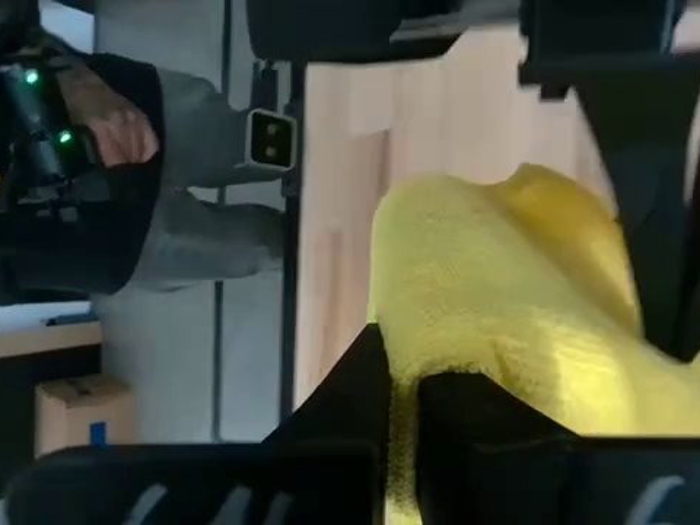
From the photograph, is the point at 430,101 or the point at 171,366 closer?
the point at 430,101

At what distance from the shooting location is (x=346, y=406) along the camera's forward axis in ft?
0.220

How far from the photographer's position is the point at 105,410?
8.507ft

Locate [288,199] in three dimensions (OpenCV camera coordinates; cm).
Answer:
(-5.3, -5.5, 40.8)

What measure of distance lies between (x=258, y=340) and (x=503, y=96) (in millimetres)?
1634

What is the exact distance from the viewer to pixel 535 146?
26.0 centimetres

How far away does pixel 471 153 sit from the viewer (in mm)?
288

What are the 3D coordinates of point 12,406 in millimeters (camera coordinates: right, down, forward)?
(-1882, 801, 2607)

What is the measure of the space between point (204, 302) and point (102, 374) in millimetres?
1317

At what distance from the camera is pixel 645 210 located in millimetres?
101

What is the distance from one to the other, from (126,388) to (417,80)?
2.887 m

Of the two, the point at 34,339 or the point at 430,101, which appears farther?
the point at 34,339

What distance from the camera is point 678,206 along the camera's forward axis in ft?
0.324

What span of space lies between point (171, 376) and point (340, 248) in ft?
7.273

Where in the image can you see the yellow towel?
(460, 343)

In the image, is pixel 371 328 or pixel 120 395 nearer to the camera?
pixel 371 328

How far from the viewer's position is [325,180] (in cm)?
37.8

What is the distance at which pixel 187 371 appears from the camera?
2201 millimetres
